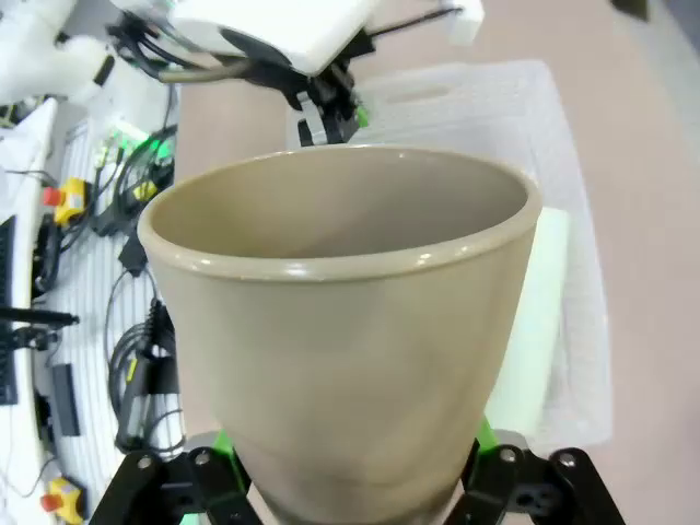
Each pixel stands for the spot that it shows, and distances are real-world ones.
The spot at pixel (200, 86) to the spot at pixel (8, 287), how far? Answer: 66.5 centimeters.
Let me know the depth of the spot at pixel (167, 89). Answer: 65.0 centimeters.
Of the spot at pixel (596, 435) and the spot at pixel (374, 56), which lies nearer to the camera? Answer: The spot at pixel (596, 435).
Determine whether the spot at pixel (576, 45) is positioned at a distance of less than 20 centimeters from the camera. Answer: No.
